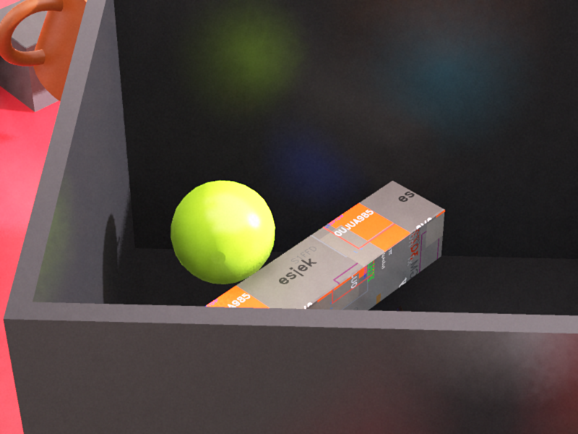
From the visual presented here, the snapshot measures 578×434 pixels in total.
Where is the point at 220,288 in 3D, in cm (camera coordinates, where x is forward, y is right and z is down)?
(92.1, -4.7, 4.8)

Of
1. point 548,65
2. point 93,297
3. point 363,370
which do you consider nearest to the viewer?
point 363,370

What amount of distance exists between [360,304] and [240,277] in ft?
0.261

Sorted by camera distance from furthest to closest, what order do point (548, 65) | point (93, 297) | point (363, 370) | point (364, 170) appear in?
1. point (364, 170)
2. point (548, 65)
3. point (93, 297)
4. point (363, 370)

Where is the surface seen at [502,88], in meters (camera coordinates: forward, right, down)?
(0.856, 0.134, -0.081)

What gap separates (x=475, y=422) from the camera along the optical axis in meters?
0.626

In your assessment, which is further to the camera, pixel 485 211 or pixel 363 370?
pixel 485 211

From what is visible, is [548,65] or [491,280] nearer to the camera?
[548,65]

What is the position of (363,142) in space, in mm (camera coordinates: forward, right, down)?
(886, 48, -48)

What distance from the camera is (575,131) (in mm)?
876

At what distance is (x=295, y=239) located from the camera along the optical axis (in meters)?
0.942

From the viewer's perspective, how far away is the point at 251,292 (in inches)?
31.58

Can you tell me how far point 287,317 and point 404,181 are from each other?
1.081 feet

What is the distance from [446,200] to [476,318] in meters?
0.328

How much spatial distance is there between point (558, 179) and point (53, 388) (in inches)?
16.35

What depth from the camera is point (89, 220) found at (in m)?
0.749

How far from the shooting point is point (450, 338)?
23.28 inches

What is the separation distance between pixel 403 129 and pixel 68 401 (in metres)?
0.339

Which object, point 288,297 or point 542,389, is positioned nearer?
point 542,389

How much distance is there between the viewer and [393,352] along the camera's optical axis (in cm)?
59.8

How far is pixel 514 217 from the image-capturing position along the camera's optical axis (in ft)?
3.032

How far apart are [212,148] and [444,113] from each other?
15.3 centimetres

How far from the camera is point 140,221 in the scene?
0.935 m
